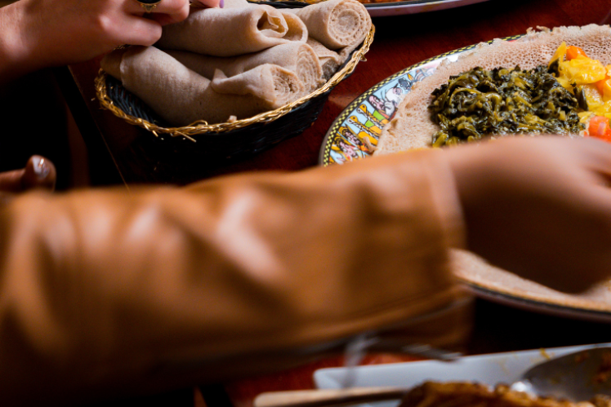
| the metal spoon at 534,381 distance to camera | 72.5 centimeters |
| depth to the basket of rolled injera at 235,75 | 89.9 centimeters |
| the point at 156,173 observed depth | 91.0 centimeters |
